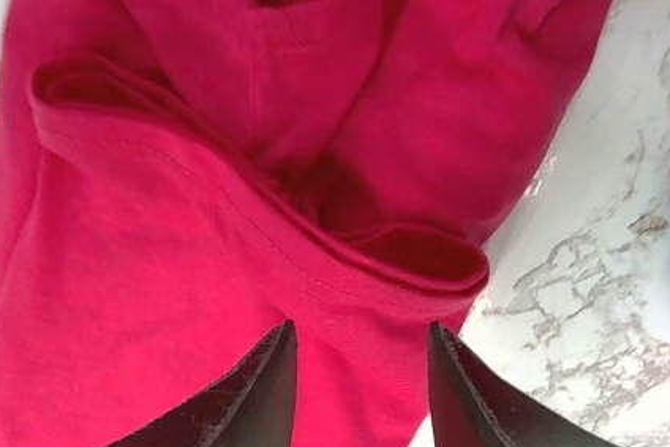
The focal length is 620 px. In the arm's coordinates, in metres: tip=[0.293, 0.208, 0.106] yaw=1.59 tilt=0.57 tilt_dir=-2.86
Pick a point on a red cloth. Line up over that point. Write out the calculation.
Red cloth: pixel (285, 87)
Spot straight below the gripper: (384, 279)
Offset right in the picture ~ -0.035 m
Offset up in the picture ~ 0.056 m
Picture right, in the arm's axes = (cos(yaw), sin(yaw)) = (cos(1.59), sin(1.59)) = (-0.019, 1.000)
Picture up, in the arm's axes = (-sin(yaw), cos(yaw)) = (-1.000, -0.019)
Move = offset right * picture right + offset up * picture up = -0.035 * (-0.019, 1.000) + 0.056 * (-1.000, -0.019) = (-0.055, -0.036) m
New position = tip + move = (0.293, 0.208) + (-0.055, -0.036) = (0.238, 0.172) m
Length of the move = sqrt((-0.055)**2 + (-0.036)**2) = 0.066 m
Lined up before the move (within 0.02 m)? 0.066 >= 0.02, so no
